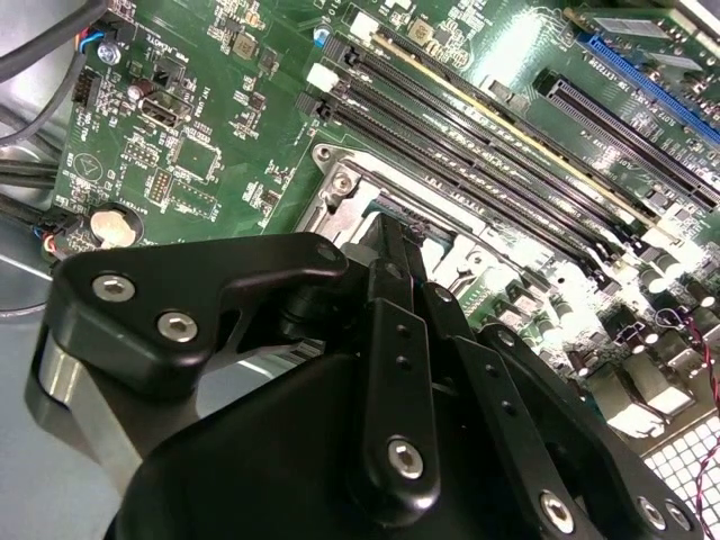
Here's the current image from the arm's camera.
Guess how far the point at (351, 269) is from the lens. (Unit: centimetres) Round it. 12 cm.
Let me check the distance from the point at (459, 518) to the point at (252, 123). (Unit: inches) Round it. My estimate is 6 in.
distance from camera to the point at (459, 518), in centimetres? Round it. I'd say 7 cm.
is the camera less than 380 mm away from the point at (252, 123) Yes.
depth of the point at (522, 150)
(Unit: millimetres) It's roughly 175 mm from the lens.
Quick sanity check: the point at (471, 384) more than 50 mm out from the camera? Yes.
